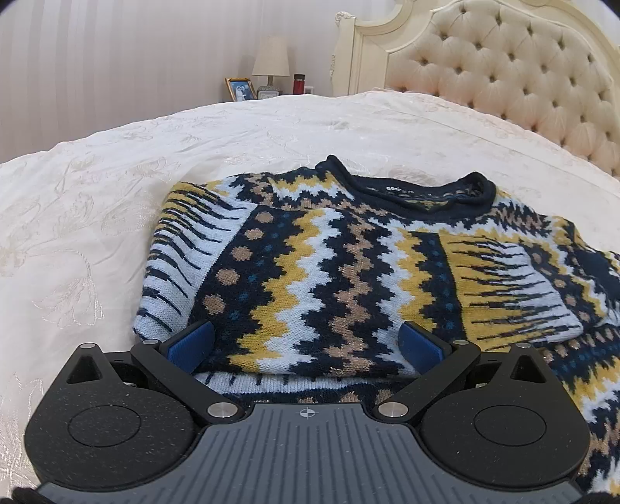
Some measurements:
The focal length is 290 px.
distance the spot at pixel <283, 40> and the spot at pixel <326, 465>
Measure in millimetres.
It's about 1669 millimetres.

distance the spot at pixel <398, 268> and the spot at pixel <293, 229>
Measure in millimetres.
It's about 68 millimetres.

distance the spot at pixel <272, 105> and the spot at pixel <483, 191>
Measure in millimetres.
It's about 529 millimetres.

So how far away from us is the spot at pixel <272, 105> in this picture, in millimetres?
Somewhere near 609 millimetres.

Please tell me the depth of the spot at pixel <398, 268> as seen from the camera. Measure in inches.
Estimated at 6.4 inches.

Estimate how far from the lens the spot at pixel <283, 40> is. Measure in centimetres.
It's roughly 119.8 centimetres from the lens.

